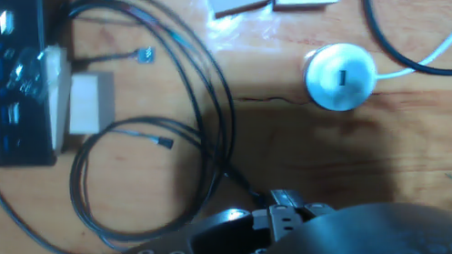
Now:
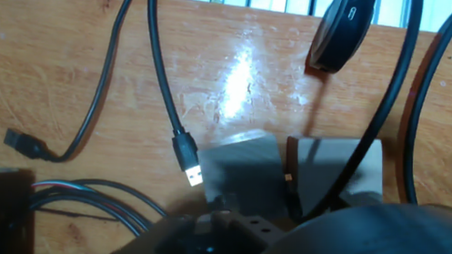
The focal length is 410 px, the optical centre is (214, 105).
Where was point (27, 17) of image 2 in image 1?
out of view
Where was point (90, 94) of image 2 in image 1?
out of view
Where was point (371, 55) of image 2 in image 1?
out of view
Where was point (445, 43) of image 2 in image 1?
out of view
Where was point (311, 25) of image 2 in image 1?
out of view
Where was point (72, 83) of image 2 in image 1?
out of view
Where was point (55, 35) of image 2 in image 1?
out of view
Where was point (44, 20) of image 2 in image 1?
out of view
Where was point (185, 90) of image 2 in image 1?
out of view
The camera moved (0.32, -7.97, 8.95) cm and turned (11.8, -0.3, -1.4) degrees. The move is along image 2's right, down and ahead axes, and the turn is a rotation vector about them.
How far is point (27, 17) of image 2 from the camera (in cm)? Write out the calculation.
Match in image 1: out of view, so can't triangulate
Depth by eye ~ 30.5 cm
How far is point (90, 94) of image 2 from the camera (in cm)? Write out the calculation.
Match in image 1: out of view, so can't triangulate
Depth by eye ~ 30.0 cm
